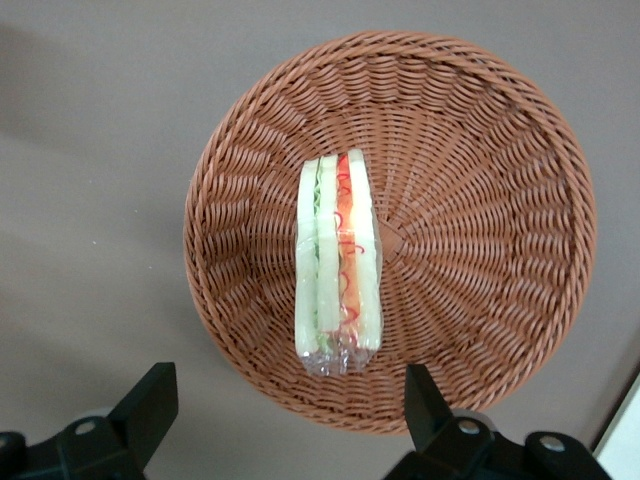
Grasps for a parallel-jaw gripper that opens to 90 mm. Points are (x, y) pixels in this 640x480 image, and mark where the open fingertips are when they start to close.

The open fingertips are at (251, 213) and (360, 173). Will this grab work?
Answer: No

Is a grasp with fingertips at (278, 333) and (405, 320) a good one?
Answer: Yes

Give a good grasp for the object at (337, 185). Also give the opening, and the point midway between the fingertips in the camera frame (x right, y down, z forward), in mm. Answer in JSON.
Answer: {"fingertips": [[281, 293], [393, 279]], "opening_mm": 69, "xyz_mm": [9, 25, 238]}

